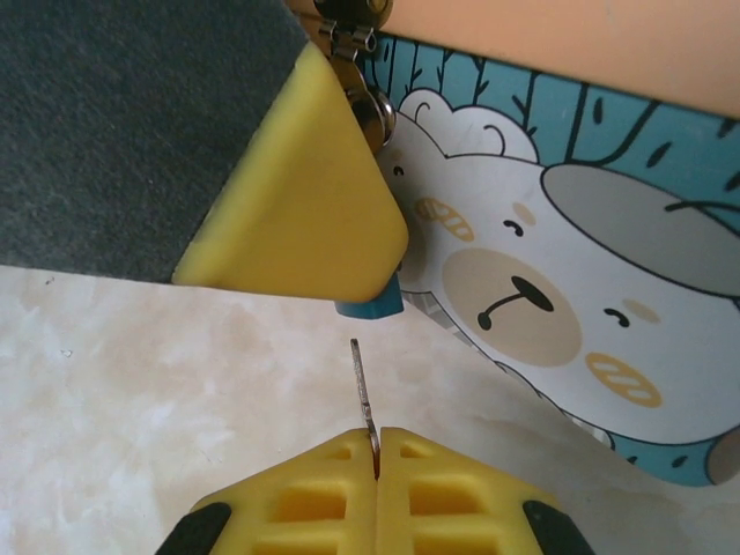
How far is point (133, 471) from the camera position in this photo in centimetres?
16.8

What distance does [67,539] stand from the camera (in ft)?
0.53

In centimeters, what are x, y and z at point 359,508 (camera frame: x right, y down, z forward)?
(-0.2, 3.1, 6.3)

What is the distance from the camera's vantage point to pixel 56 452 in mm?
182

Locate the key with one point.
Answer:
[364, 387]

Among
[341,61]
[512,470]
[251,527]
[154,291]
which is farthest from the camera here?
[154,291]

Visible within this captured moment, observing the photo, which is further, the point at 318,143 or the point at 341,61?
the point at 341,61

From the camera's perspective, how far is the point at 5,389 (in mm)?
209

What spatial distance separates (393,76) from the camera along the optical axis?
83mm

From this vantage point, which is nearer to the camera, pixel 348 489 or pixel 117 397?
pixel 348 489

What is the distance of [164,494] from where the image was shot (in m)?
0.16

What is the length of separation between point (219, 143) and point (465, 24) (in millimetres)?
40

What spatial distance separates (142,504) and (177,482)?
0.01 metres

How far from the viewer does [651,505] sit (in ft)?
0.39

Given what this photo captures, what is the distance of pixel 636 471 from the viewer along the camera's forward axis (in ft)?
0.41

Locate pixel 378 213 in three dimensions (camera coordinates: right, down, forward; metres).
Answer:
(0.001, -0.012, 0.076)

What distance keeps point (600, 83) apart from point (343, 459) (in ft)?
0.22

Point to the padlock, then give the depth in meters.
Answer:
[372, 308], 0.089 meters

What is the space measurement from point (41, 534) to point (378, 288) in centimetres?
17.1
